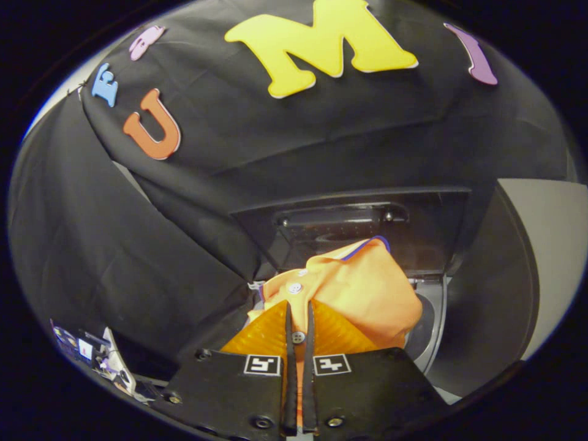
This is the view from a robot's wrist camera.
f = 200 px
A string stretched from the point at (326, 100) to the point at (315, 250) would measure 38.5 centimeters.
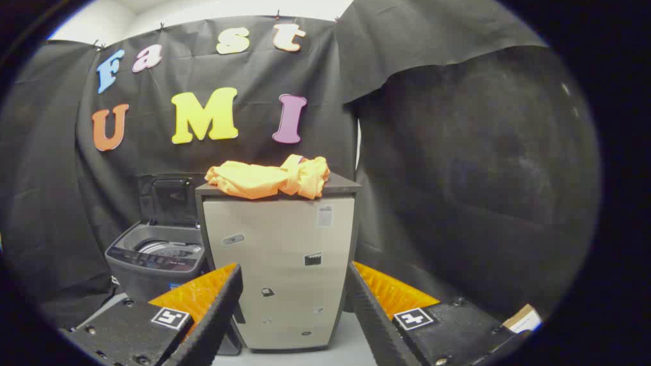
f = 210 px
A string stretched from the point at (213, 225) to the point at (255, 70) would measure 94.9 centimeters.
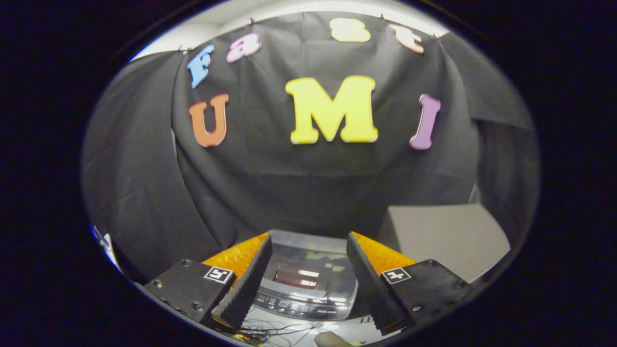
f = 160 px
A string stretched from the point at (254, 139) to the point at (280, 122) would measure 12.3 centimeters.
